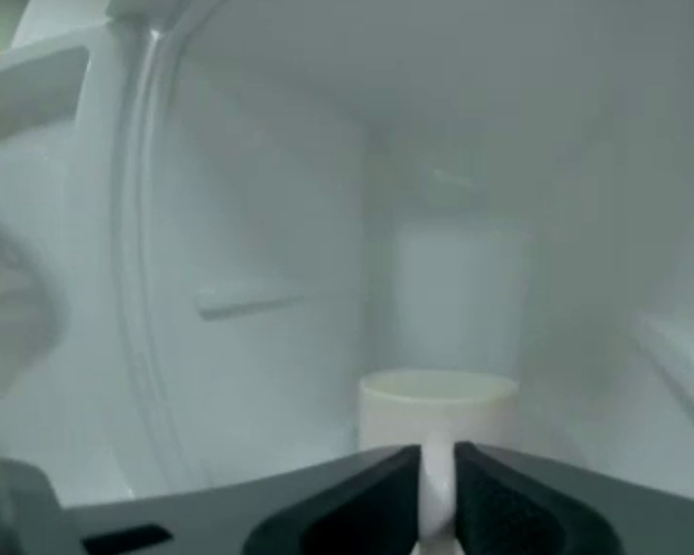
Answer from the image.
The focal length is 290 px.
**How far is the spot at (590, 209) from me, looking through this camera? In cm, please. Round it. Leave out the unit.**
13

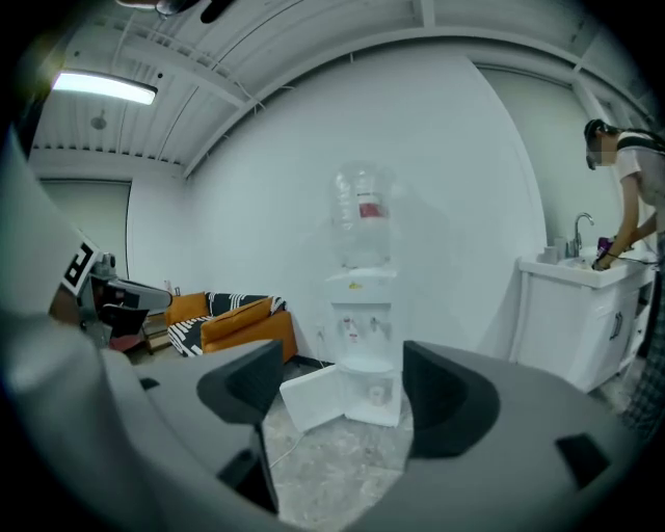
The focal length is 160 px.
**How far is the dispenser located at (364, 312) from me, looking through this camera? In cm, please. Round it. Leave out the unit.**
60

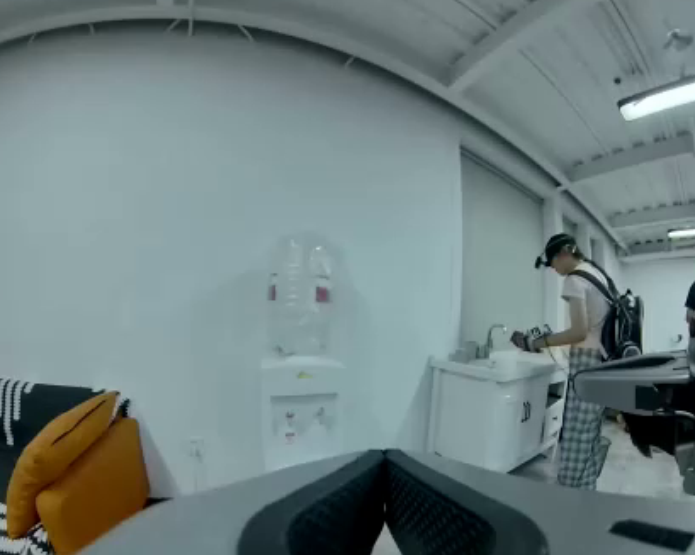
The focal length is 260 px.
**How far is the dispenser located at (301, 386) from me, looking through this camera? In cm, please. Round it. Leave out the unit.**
83

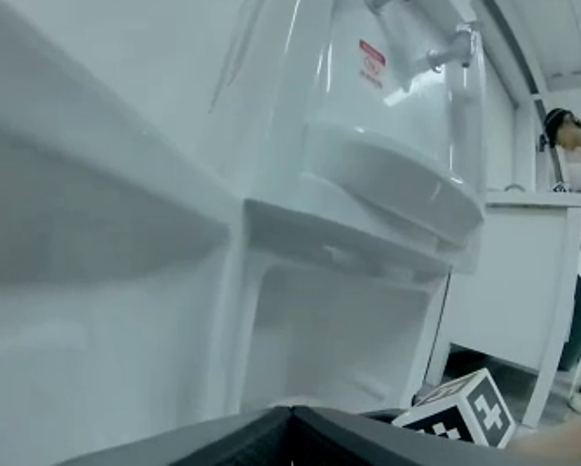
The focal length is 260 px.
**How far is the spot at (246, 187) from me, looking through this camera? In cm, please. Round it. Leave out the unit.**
14

